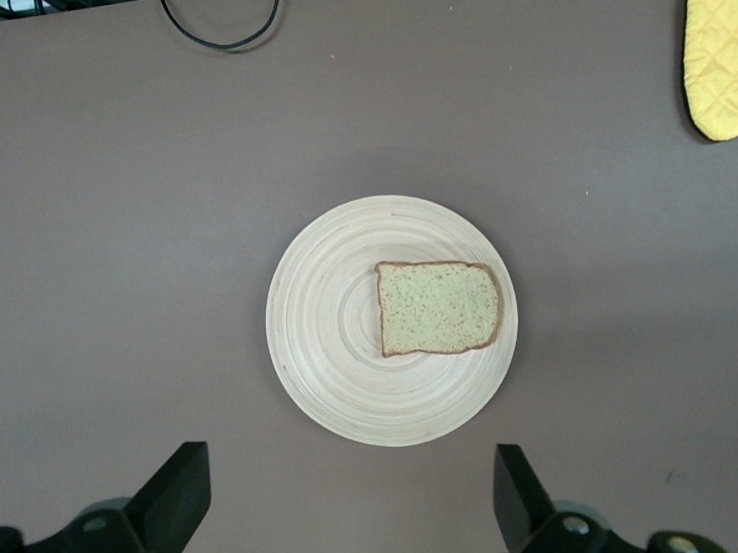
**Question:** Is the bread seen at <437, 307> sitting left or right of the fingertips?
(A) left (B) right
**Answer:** B

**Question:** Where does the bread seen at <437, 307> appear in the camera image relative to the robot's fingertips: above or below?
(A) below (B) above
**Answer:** B

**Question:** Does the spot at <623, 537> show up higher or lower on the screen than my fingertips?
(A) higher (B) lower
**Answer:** B

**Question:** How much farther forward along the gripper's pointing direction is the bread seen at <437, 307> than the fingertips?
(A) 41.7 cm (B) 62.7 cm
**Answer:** A

